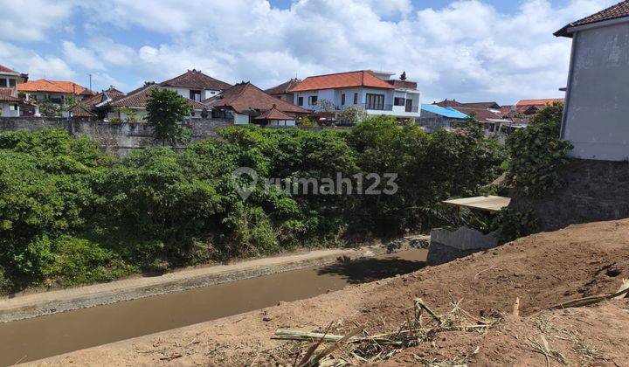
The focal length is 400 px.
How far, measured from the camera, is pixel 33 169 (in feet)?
36.8

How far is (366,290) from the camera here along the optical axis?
7.48 m

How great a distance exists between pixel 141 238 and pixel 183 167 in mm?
2450

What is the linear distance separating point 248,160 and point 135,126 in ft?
22.1

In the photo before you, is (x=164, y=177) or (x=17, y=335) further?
(x=164, y=177)

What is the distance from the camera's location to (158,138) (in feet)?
56.4

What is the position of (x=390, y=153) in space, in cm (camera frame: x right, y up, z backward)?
(295, 118, -1556)

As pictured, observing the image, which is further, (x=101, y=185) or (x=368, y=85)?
(x=368, y=85)

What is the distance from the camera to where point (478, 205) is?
11211 mm

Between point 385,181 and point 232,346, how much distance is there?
11321mm

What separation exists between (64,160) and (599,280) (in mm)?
13592

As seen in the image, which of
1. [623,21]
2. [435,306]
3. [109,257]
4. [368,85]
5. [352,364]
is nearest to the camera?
[352,364]

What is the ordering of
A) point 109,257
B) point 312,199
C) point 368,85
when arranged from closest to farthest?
1. point 109,257
2. point 312,199
3. point 368,85

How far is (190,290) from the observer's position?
1124 centimetres

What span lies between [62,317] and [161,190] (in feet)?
12.8

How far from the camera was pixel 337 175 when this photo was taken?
597 inches

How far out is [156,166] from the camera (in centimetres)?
1150

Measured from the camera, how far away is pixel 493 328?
12.5 ft

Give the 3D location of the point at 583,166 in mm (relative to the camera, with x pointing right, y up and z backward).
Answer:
(6212, 394, -9203)

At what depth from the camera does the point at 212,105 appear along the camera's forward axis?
28.3 m

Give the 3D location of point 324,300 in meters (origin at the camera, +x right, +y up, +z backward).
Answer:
(0.18, -2.12, -7.23)

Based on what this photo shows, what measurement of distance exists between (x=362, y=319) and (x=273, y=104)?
2287 cm

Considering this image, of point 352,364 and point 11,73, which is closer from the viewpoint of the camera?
point 352,364
